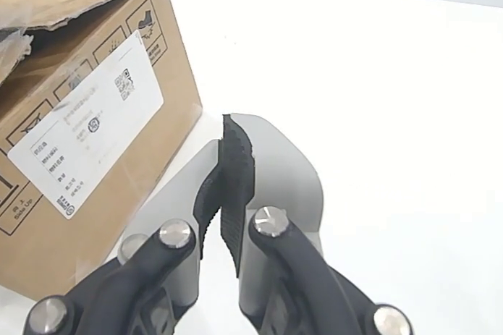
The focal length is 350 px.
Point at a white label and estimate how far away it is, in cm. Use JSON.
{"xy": [90, 114], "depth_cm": 24.4}
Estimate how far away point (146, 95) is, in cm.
29.4
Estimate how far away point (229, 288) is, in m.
0.272
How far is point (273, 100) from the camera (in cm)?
38.7
